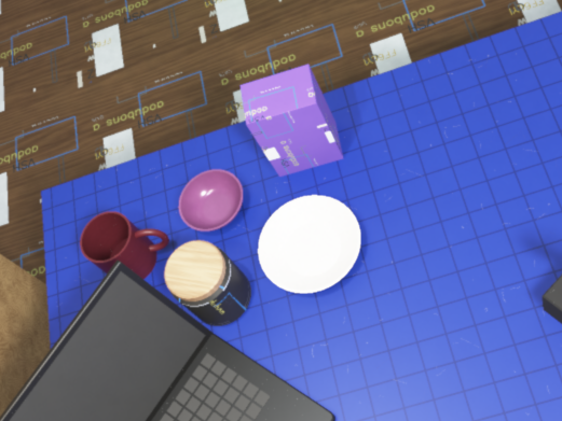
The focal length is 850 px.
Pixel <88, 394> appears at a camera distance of 1.060 m.
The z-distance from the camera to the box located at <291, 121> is 1.133 m.
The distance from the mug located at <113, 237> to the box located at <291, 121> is 0.335 m.
